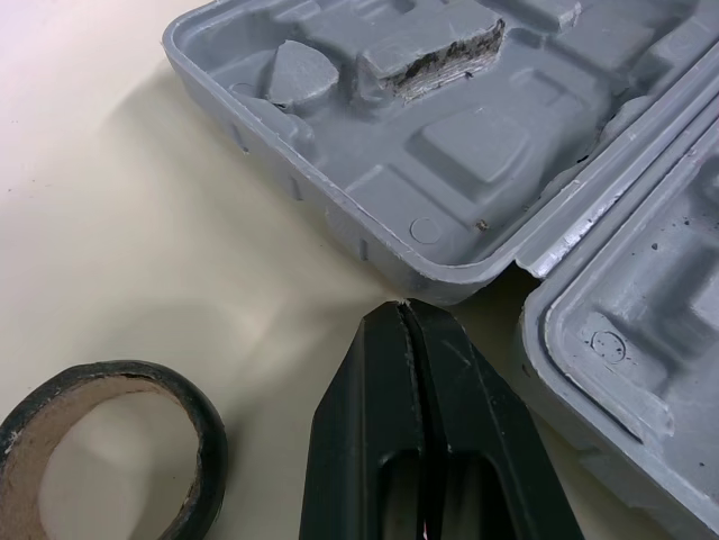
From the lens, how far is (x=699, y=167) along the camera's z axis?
0.11m

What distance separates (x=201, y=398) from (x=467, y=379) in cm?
4.8

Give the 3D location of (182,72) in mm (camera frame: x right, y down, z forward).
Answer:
(-50, -54, 118)

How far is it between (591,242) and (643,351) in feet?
0.08

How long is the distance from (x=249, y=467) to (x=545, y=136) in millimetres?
108

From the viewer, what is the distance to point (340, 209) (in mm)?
94

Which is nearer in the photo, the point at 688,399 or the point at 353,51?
the point at 688,399

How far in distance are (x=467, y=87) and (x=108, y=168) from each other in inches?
4.12

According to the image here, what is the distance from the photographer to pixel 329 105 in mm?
125

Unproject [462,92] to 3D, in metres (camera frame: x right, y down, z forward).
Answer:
(0.028, -0.052, 0.128)

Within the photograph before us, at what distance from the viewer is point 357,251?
101 mm

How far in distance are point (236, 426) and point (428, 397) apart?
44 mm

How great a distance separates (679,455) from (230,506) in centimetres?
8.1

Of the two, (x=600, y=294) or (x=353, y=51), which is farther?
(x=353, y=51)

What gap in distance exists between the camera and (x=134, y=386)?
0.279ft

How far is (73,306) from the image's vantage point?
9.9cm

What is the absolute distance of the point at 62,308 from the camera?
9.9cm

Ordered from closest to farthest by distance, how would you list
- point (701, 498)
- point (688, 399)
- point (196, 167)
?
1. point (701, 498)
2. point (688, 399)
3. point (196, 167)

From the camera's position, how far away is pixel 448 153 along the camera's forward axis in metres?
0.11

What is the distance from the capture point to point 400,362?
2.69 inches

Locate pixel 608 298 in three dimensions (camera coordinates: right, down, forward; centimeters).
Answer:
(5.2, 0.6, 9.4)

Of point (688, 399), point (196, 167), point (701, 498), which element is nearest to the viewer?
point (701, 498)

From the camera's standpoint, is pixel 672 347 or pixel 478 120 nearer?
pixel 672 347
